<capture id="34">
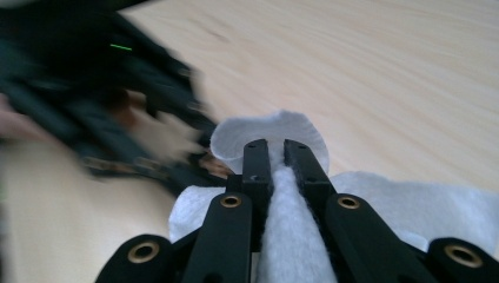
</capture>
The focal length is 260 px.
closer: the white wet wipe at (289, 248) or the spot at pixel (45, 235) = white wet wipe at (289, 248)
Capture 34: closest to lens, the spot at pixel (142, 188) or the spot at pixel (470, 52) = spot at pixel (142, 188)
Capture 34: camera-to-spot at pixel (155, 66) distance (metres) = 0.150
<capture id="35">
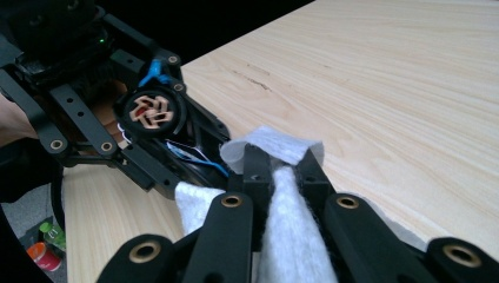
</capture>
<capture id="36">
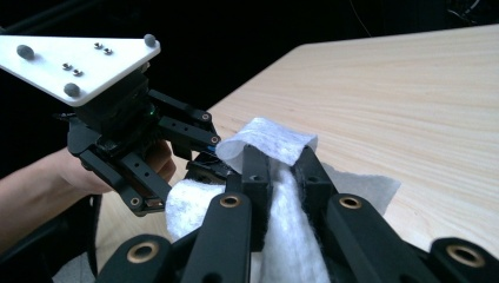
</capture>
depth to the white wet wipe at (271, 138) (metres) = 0.105
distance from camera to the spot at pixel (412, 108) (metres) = 0.293
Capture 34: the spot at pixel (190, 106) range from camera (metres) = 0.146
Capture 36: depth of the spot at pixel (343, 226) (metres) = 0.062
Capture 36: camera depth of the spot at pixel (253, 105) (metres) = 0.488
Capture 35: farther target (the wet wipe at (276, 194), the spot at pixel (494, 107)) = spot at pixel (494, 107)
